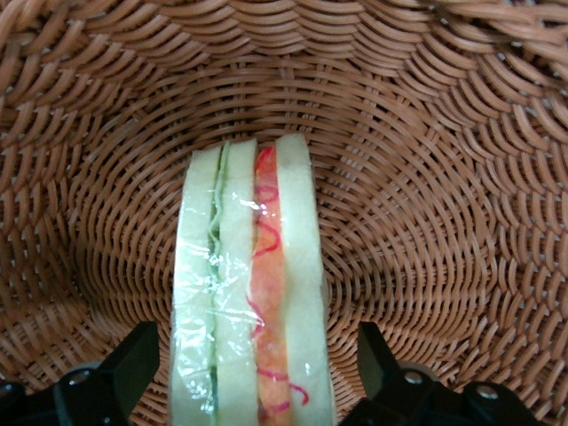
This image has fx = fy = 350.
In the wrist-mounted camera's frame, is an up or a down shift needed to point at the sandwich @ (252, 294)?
Up.

